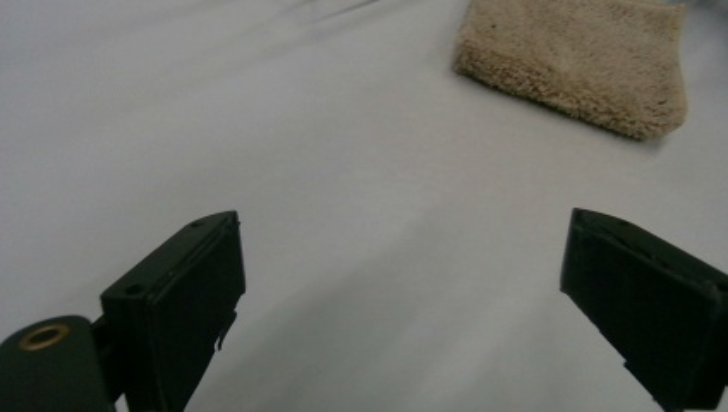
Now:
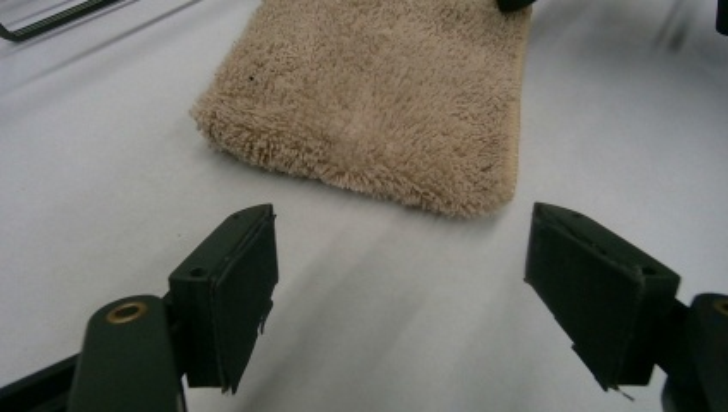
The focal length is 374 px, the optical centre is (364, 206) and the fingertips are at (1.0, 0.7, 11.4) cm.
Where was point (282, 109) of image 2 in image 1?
[516, 46]
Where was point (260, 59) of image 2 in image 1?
[493, 18]
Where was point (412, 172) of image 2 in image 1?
[609, 97]
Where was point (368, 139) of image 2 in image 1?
[575, 74]
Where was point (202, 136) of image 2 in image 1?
[460, 57]
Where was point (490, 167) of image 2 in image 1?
[665, 101]
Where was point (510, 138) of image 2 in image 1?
[678, 86]
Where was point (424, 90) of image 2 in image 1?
[609, 51]
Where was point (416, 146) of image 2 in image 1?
[610, 82]
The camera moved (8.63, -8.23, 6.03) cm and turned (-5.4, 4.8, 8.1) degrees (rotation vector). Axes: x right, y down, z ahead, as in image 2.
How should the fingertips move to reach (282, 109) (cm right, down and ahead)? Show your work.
Same point in image 1: (516, 46)
Lens distortion: small
Without the rotation = (516, 46) rotated by (5.4, -4.8, -8.1) degrees = (460, -11)
Parallax in x = 460 - 282 = 178 px
Pixels from centre = 460 - 364 = 96 px
Depth = (focal length × move right - pixels from centre × move ahead) / parallax = (374 × 8.63 - 96 × 6.03) / 178 = (3227.62 - 578.88) / 178 = 2648.74 / 178 = 14.9 cm
Right of the camera = (x - centre x) × depth / focal length = (282 - 364) × 14.9 / 374 = -3.3 cm
Down from the camera = (y - centre y) × depth / focal length = (109 - 206) × 14.9 / 374 = -3.9 cm
From the fingertips = (right, down, depth) - fingertips = (-3.3, -3.9, 14.9) - (1.0, 0.7, 11.4) = (-4.3, -4.6, 3.5) cm
Between the fingers? no
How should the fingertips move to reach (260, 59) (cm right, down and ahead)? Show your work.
Same point in image 1: (493, 18)
Lens distortion: small
Without the rotation = (493, 18) rotated by (5.4, -4.8, -8.1) degrees = (434, -38)
Parallax in x = 434 - 260 = 174 px
Pixels from centre = 434 - 364 = 70 px
Depth = (focal length × move right - pixels from centre × move ahead) / parallax = (374 × 8.63 - 70 × 6.03) / 174 = (3227.62 - 422.1) / 174 = 2805.52 / 174 = 16.1 cm
Right of the camera = (x - centre x) × depth / focal length = (260 - 364) × 16.1 / 374 = -4.5 cm
Down from the camera = (y - centre y) × depth / focal length = (59 - 206) × 16.1 / 374 = -6.3 cm
From the fingertips = (right, down, depth) - fingertips = (-4.5, -6.3, 16.1) - (1.0, 0.7, 11.4) = (-5.5, -7.0, 4.7) cm
Between the fingers? no
